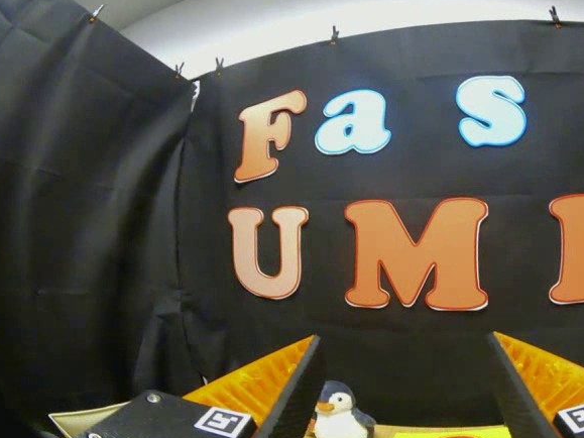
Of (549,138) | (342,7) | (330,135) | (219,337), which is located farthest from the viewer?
(342,7)

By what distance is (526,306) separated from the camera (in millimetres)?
584

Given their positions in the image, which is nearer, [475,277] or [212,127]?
[475,277]

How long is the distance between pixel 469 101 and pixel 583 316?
2.275 ft

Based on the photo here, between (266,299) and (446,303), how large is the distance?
1.746 ft

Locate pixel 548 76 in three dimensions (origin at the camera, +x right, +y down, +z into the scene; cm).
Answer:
(64.2, -44.6, 59.9)

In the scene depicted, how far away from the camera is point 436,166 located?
74.5cm

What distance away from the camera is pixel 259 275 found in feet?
3.332

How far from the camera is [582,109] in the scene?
1.780ft

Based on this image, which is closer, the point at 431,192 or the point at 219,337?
the point at 431,192

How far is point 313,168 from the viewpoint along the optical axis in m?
0.947

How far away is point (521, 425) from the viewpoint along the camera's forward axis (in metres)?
0.070

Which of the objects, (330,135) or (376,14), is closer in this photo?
(330,135)

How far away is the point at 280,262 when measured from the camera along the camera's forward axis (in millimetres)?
974

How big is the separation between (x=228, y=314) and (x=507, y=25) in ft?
4.622

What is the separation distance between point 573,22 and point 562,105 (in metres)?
0.415

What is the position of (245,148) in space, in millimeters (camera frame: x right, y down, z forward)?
(-168, -265, 1104)

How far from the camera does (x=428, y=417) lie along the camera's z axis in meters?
0.665

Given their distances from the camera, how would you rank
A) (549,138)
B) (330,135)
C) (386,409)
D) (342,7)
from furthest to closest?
(342,7)
(330,135)
(386,409)
(549,138)

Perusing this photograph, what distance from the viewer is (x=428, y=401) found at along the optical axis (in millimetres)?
674

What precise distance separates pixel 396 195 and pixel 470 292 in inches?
12.96

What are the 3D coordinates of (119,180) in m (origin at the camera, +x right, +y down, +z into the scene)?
(-0.607, -0.135, 1.019)

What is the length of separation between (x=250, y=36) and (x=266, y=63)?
59.8 cm
